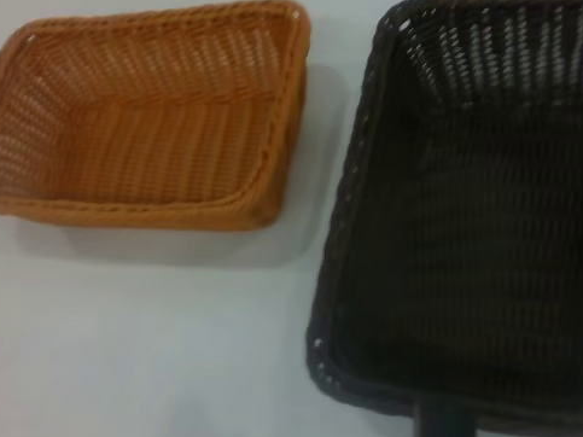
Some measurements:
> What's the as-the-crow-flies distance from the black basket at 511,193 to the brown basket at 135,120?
approx. 36.3 cm
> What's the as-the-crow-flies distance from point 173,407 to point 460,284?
approx. 23.6 cm
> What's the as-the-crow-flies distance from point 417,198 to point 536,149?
approx. 9.5 cm
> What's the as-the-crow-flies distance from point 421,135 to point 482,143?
approx. 4.8 cm
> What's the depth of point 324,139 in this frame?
approx. 63.6 cm
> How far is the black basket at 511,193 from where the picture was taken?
approx. 53.5 cm
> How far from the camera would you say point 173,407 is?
approx. 56.0 cm
